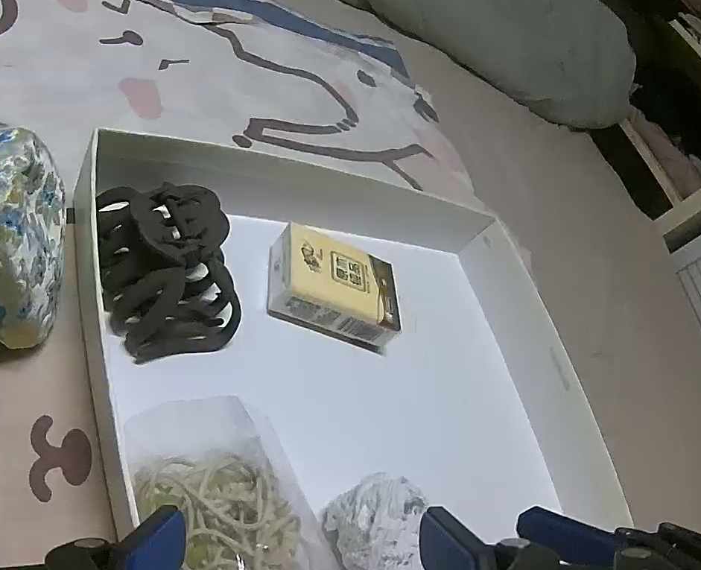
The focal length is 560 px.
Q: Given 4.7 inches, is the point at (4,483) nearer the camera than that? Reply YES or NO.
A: NO.
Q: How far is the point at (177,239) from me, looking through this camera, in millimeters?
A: 240 millimeters.
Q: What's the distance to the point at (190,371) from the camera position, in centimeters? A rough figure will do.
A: The point at (190,371) sits about 26 centimeters away.
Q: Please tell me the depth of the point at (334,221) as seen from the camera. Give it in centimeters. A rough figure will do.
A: Close to 38 centimeters.
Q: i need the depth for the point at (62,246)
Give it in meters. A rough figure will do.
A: The camera is 0.22 meters from the point at (62,246).
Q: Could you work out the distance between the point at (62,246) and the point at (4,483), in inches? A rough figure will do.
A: My estimate is 4 inches.
